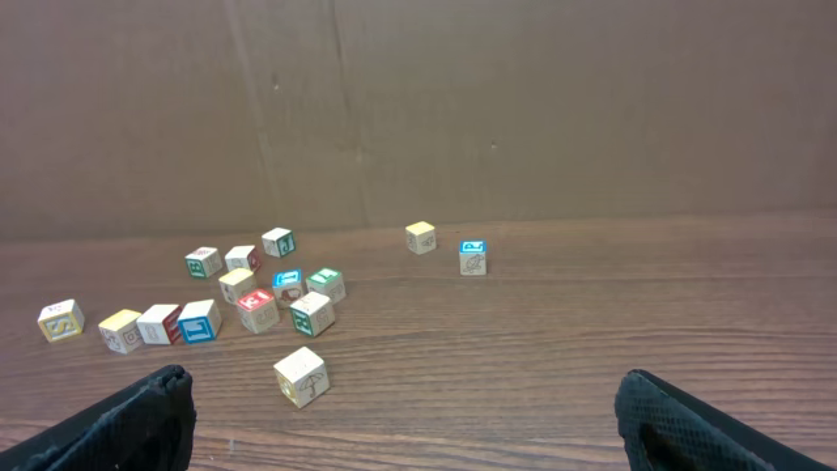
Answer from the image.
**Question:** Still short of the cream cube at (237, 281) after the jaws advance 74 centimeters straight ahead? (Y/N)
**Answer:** N

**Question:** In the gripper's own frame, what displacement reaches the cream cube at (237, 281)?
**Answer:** 203 millimeters left, then 177 millimeters down, then 340 millimeters forward

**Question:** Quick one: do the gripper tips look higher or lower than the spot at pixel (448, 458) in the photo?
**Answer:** higher

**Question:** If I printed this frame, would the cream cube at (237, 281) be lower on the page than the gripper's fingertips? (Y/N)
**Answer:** N

